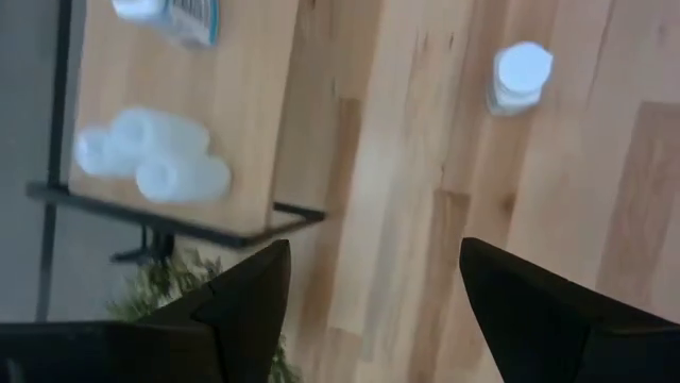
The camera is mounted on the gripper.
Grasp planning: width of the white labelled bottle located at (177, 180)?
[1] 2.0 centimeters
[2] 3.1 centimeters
[2] 3.1 centimeters
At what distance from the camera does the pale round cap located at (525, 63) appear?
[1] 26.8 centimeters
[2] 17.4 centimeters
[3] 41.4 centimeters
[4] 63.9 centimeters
[1] 26.8 centimeters
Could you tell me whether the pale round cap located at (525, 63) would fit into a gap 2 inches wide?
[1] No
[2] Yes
[2] Yes
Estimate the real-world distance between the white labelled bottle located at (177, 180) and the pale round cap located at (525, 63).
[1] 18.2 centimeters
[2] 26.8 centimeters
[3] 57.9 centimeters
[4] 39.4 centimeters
[2] 26.8 centimeters
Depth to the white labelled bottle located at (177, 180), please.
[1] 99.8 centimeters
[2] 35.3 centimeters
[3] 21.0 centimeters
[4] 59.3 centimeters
[3] 21.0 centimeters
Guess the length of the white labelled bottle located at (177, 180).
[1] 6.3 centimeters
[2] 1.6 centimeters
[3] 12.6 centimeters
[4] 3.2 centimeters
[1] 6.3 centimeters
